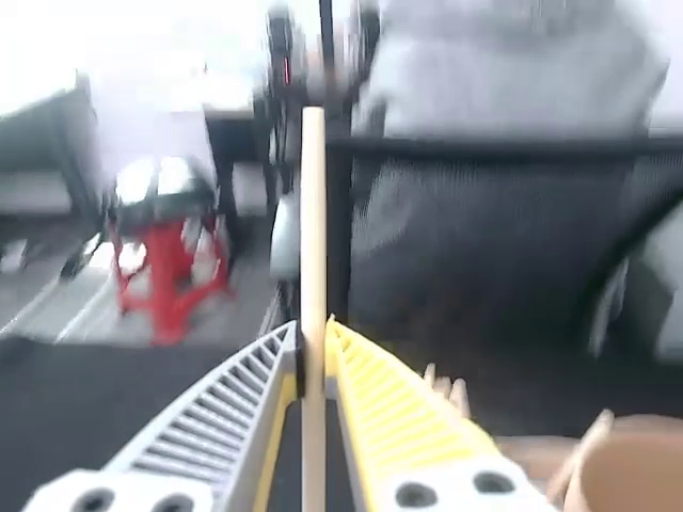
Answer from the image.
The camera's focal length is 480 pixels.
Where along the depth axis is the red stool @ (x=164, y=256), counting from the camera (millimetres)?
1495 millimetres
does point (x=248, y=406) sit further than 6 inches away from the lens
no
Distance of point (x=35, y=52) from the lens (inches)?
73 inches
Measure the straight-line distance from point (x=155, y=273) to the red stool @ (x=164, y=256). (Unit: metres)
0.06 metres
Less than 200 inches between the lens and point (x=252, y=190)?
yes
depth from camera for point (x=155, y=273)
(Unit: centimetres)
150 centimetres
